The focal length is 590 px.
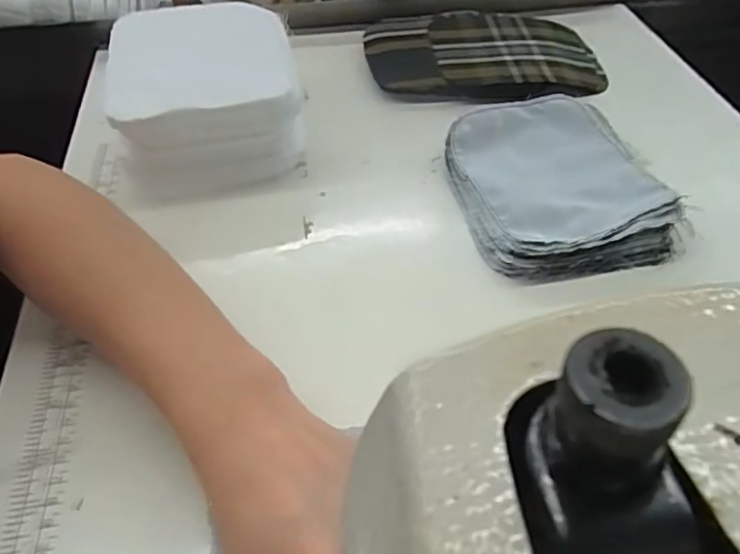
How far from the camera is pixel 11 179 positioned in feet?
1.03

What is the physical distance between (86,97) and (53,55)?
0.04 meters

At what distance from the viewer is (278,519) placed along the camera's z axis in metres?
0.22

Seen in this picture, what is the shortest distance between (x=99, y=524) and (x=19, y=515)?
0.04m

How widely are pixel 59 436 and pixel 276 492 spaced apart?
0.451ft

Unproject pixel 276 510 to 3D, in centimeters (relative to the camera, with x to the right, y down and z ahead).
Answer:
(-3.4, 8.6, 22.4)

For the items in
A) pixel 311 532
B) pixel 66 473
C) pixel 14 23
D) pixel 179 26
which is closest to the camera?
pixel 311 532

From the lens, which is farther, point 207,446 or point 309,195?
point 309,195

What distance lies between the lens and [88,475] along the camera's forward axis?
11.35 inches

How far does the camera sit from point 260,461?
0.24 meters

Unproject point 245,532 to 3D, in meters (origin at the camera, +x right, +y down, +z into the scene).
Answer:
(-0.046, 0.094, 0.226)

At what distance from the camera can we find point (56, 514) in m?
0.28

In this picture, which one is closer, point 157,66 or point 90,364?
point 90,364

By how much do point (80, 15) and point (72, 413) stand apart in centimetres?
41.2

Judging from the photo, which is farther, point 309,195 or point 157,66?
point 157,66

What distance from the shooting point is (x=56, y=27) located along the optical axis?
55.0cm

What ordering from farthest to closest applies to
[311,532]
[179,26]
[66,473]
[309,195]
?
[179,26], [309,195], [66,473], [311,532]

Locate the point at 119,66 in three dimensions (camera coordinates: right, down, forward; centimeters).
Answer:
(-20.5, -17.3, 49.3)

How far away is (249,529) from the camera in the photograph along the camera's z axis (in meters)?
0.23

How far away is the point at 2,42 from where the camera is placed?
21.86 inches

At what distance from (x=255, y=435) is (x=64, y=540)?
0.332ft

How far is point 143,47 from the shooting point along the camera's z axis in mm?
484

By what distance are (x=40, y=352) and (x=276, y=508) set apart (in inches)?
7.30
